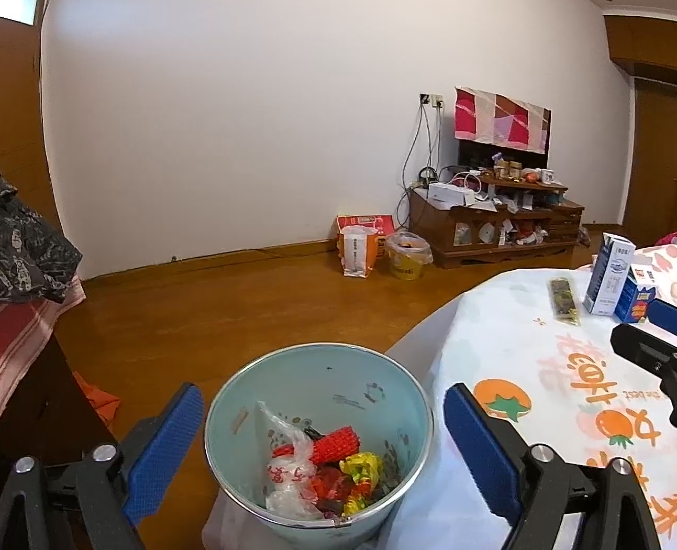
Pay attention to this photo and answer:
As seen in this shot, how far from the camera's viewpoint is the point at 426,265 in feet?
6.329

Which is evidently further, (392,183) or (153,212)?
(392,183)

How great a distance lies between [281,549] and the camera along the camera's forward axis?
0.300m

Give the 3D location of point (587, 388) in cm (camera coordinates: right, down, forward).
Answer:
(29.1, 12.2, 27.3)

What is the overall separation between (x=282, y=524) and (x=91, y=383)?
134.4 cm

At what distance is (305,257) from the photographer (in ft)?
6.822

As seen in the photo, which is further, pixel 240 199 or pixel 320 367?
pixel 240 199

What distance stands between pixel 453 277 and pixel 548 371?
1589 mm

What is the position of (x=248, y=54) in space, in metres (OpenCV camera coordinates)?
(-0.496, -1.294, 1.500)

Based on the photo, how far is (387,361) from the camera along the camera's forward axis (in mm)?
344

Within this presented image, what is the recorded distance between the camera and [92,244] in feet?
5.562

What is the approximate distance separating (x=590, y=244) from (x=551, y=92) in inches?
57.82

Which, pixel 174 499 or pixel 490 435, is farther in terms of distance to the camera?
pixel 174 499

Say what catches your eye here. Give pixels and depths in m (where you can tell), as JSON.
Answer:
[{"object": "yellow wrapper", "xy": [364, 471], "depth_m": 0.309}, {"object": "clear plastic bag", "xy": [285, 462]}, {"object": "pale blue bin", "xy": [322, 442], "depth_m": 0.355}, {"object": "wooden floor", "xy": [228, 311], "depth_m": 1.539}]

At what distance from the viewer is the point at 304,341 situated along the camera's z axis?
1.348 meters

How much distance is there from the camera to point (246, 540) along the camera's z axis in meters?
0.305

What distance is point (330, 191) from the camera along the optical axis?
6.587 ft

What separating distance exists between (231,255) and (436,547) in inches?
79.23
